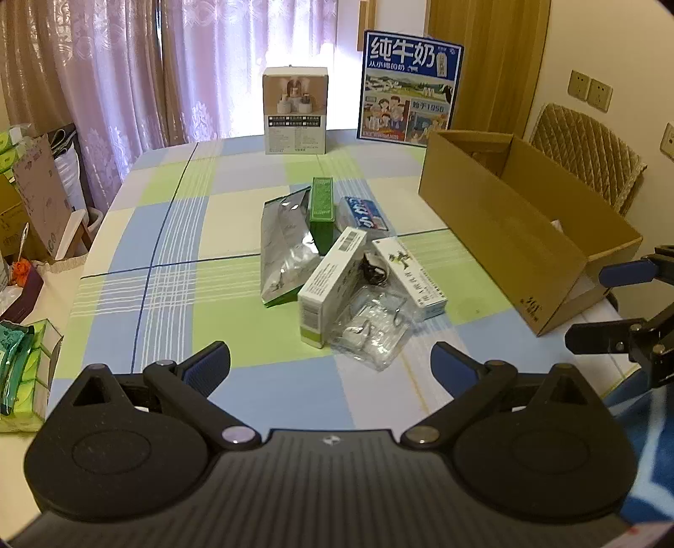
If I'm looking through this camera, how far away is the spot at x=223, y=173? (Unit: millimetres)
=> 586 mm
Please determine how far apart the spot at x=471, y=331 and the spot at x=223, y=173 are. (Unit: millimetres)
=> 526 mm
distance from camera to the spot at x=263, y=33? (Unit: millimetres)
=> 1146 mm
